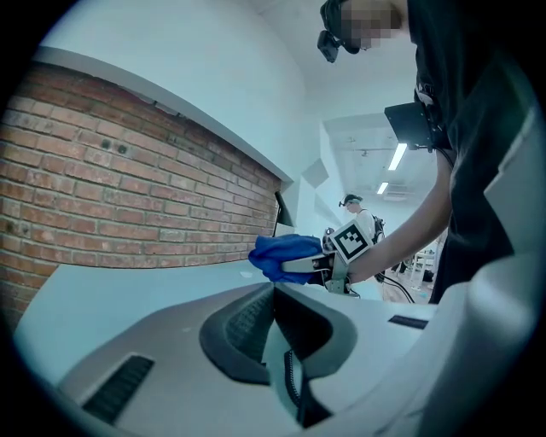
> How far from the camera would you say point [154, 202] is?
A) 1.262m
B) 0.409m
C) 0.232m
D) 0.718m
B
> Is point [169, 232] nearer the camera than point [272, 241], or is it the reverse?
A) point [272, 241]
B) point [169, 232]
A
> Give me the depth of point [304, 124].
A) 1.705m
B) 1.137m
B
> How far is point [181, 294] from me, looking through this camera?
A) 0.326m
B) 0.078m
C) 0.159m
A
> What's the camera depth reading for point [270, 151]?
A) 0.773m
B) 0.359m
A
